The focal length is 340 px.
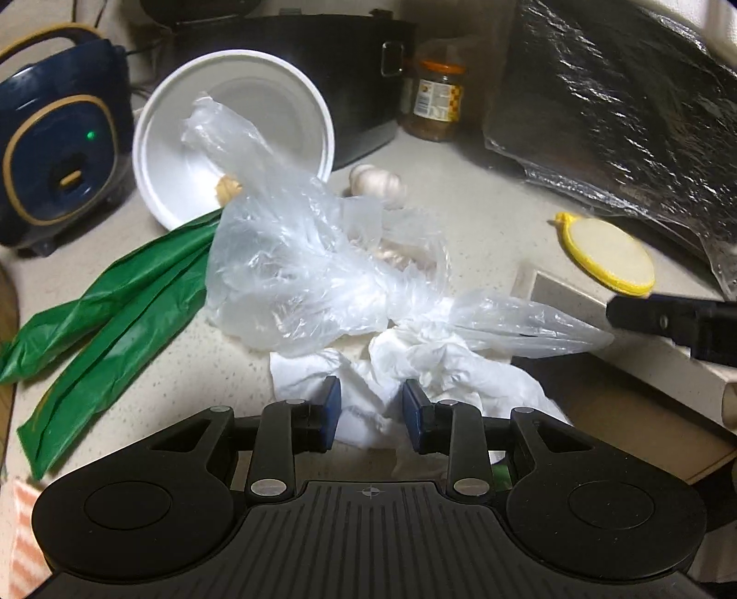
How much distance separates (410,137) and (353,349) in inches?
14.80

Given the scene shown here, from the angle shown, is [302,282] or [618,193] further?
[618,193]

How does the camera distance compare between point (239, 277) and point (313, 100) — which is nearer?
point (239, 277)

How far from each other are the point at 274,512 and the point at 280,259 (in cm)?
13.3

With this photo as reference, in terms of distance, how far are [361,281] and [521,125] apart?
29.4 cm

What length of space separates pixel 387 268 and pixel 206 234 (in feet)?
0.391

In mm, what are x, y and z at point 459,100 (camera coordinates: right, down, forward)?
(123, -273, 400)

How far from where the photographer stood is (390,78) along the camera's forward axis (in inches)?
12.34

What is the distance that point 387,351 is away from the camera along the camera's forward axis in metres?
0.162

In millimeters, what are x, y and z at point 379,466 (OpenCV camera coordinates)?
(4, 73, 138)

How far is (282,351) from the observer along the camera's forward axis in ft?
0.549

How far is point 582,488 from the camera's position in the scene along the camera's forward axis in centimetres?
5.1

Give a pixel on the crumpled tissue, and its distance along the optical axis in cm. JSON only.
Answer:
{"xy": [415, 369], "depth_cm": 15.6}

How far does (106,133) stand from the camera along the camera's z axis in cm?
21.3

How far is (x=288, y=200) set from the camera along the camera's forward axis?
0.562 feet

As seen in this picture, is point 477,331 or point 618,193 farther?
point 618,193

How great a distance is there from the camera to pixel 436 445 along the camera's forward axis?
9.7cm

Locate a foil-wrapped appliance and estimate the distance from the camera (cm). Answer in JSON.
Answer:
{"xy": [613, 106], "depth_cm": 24.4}

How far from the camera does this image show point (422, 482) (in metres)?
0.061
